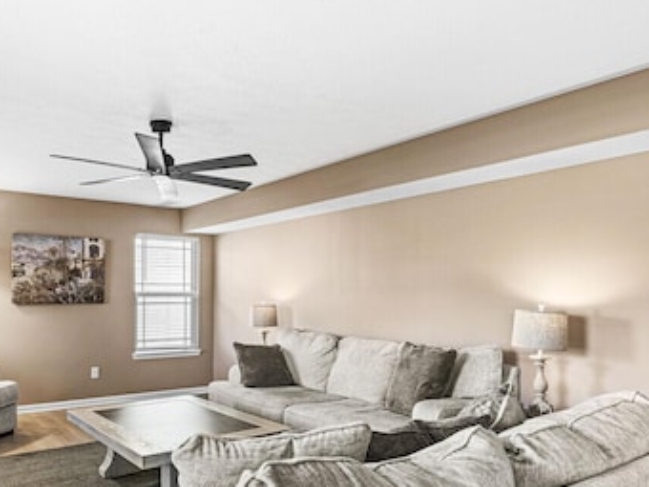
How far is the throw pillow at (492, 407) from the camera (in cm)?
206.6
